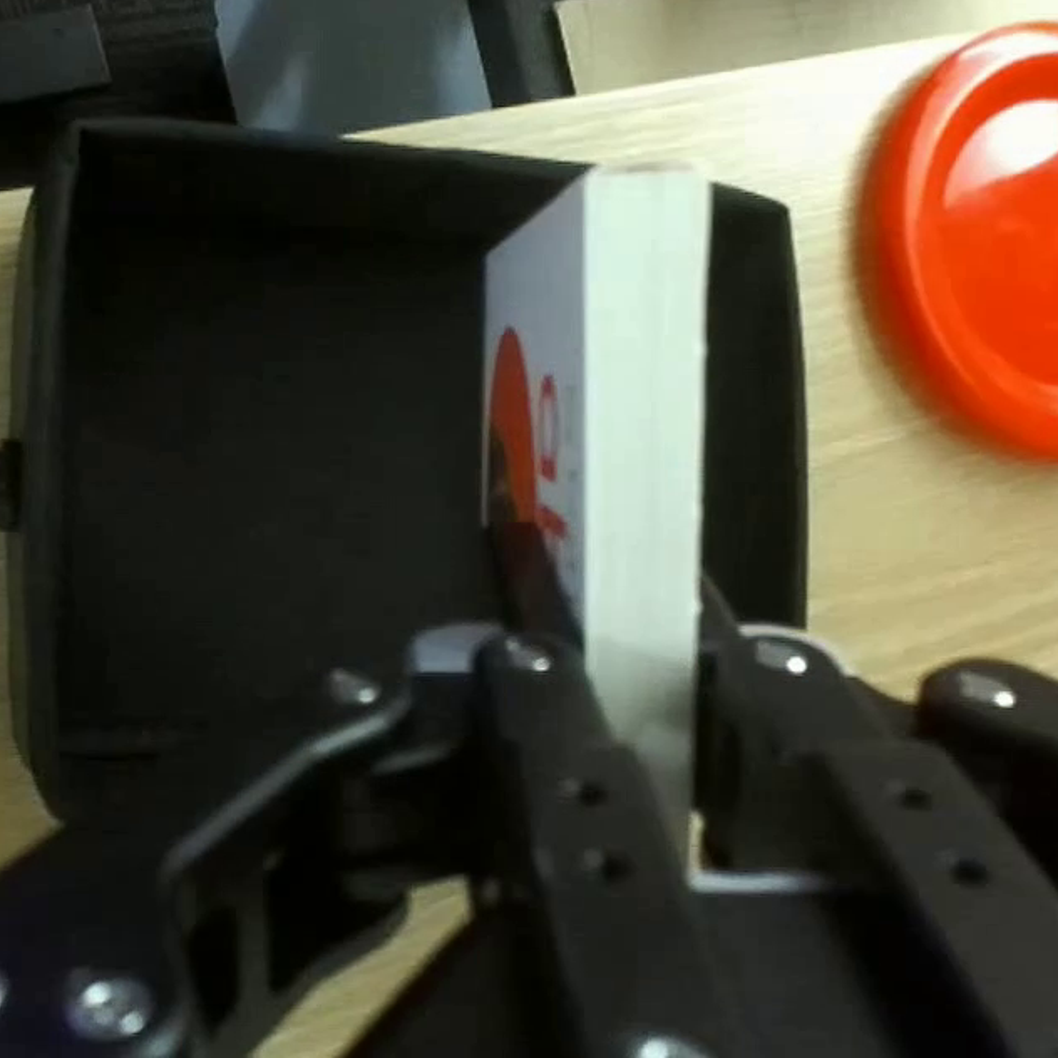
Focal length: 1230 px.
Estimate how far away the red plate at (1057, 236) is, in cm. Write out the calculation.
Actual size: about 13.3 cm
Edges: (1047, 24), (1047, 461)
Apparent size = 461 - 24 = 437 px
Distance = focal length * actual size / apparent size = 1230 * 13.3 / 437 = 37.4 cm
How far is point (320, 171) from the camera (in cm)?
27.1
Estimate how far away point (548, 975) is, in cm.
7.7
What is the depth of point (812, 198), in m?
0.354
